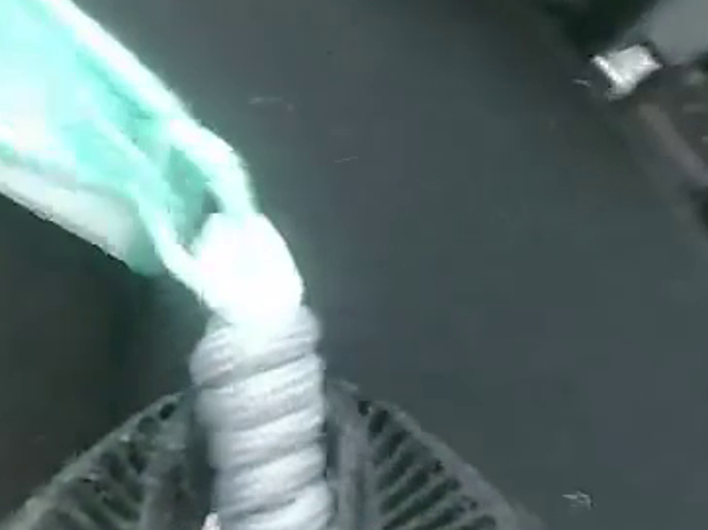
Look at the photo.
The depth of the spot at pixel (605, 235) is 452 mm.
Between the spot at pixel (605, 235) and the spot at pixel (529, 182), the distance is 47 mm.
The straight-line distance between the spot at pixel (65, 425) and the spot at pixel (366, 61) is 228 mm.
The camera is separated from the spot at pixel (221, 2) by 420 mm.
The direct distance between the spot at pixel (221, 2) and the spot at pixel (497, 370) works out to 213 mm.
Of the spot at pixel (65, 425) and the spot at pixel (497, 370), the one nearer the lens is the spot at pixel (65, 425).
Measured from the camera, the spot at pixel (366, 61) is 439 mm away.
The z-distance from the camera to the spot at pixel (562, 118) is 474 mm.
